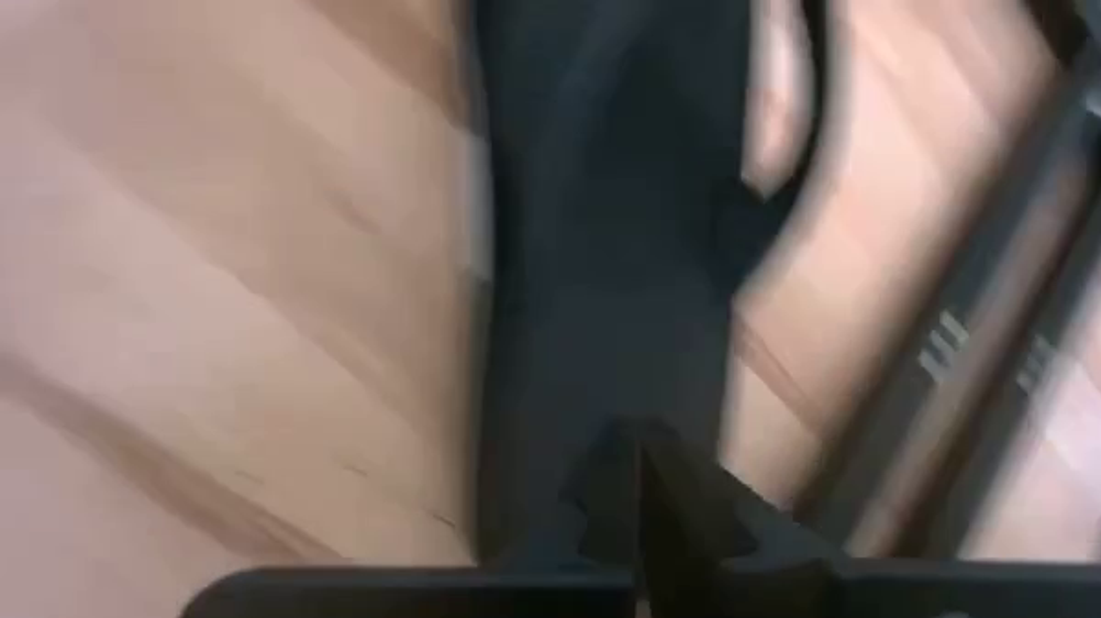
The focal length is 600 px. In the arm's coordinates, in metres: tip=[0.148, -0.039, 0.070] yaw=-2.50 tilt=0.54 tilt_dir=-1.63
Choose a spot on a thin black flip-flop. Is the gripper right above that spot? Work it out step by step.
Thin black flip-flop: pixel (633, 226)
Spot straight below the gripper: (524, 403)
Error right in the picture ≈ 0.037 m
Error up in the picture ≈ 0.057 m
Picture right, in the arm's axes = (cos(yaw), sin(yaw)) = (cos(-2.50), sin(-2.50)) = (-0.801, -0.598)
Picture up, in the arm's axes = (-sin(yaw), cos(yaw)) = (0.598, -0.801)
Move = error right * picture right + error up * picture up = 0.037 * (-0.801, -0.598) + 0.057 * (0.598, -0.801) = (0.004, -0.068) m
New position = tip + move = (0.148, -0.039) + (0.004, -0.068) = (0.152, -0.107) m
Length of the move = sqrt(0.004^2 + (-0.068)^2) = 0.068 m
Lined up (within 0.02 m)? 0.068 >= 0.02, so no
